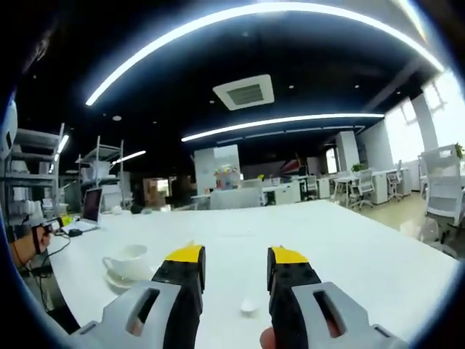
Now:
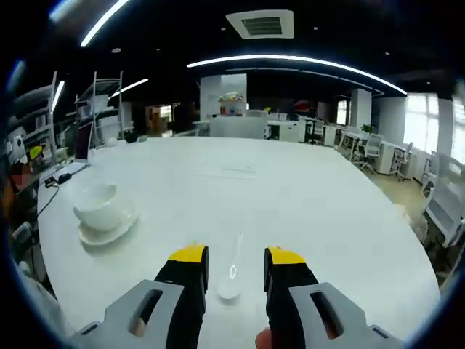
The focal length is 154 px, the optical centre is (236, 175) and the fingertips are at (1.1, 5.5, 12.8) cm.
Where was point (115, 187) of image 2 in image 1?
[144, 246]
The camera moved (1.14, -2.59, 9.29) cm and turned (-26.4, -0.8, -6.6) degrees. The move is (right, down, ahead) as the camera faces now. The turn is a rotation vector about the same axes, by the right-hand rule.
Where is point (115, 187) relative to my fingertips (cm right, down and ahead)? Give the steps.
Same point in image 1: (144, 246)
Lens distortion: too large to triangulate
Depth by eye ≈ 22.2 cm
Right of the camera ≈ -22.5 cm
Down from the camera ≈ 2.1 cm
From the fingertips = (right, down, depth) - fingertips = (-22.5, 2.1, 22.2) - (1.1, 5.5, 12.8) = (-23.6, -3.4, 9.4) cm
Would the fingertips close on that exact spot? no
